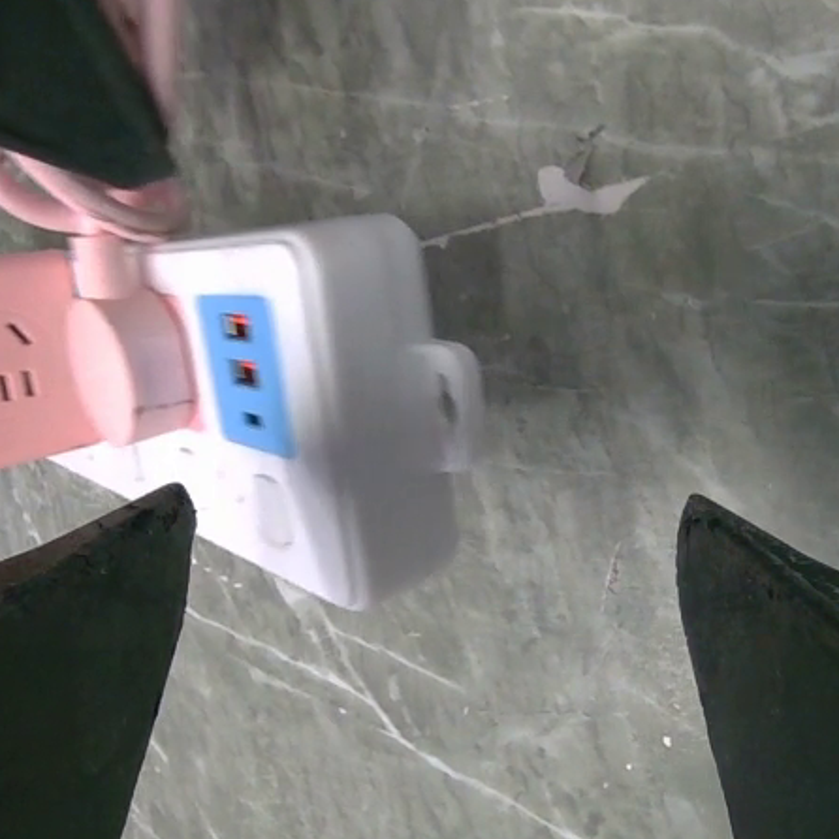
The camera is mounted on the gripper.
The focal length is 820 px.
In the camera's view, would moving the gripper a little to the left bring it sideways nearer to the blue cube socket? Answer: yes
Where should a robot be, left or right of the blue cube socket, to push it away from the side edge of the picture it's nearest? Answer: left
